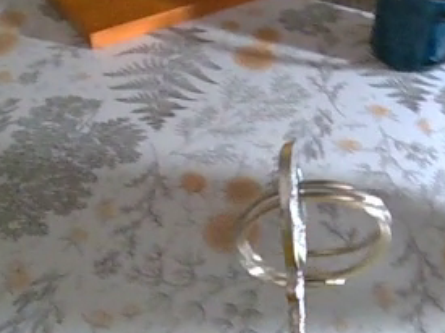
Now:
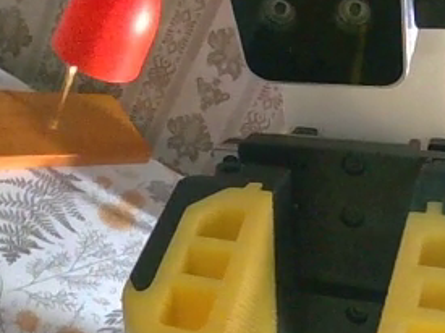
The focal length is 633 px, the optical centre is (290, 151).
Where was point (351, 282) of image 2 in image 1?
out of view
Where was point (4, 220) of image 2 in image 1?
[138, 90]
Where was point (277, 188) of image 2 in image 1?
moved
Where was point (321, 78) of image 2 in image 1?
moved
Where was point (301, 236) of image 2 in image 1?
out of view
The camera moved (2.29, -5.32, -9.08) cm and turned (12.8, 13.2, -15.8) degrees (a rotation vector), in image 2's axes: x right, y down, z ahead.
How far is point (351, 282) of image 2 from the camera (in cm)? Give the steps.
In image 1: out of view, so can't triangulate
Estimated depth ≈ 17.9 cm
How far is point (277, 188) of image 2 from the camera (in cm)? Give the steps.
In image 1: it moved, so can't triangulate
Estimated depth ≈ 15.9 cm
